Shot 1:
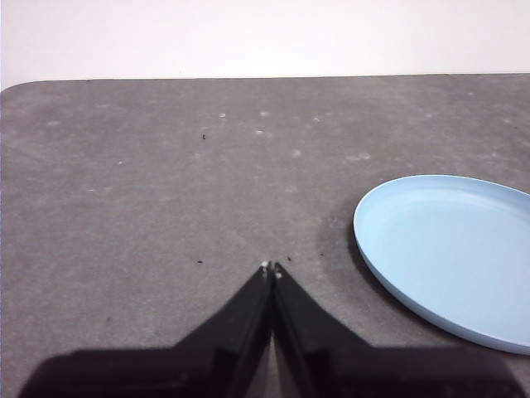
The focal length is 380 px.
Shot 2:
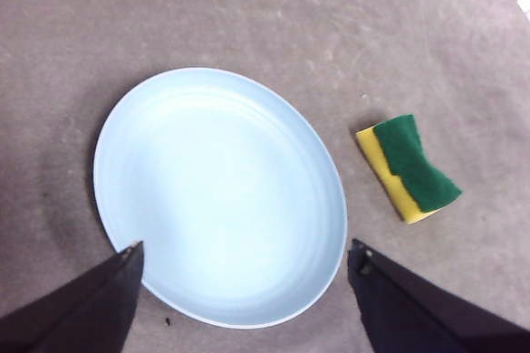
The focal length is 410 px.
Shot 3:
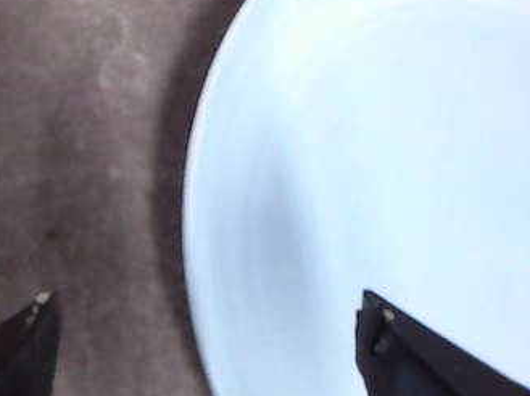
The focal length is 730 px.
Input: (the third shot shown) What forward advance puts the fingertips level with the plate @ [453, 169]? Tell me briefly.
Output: It's 9 cm.
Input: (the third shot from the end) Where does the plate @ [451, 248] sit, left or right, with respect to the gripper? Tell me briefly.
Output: Going by the photo, right.
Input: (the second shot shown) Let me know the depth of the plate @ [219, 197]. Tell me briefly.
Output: Estimated at 32 cm.
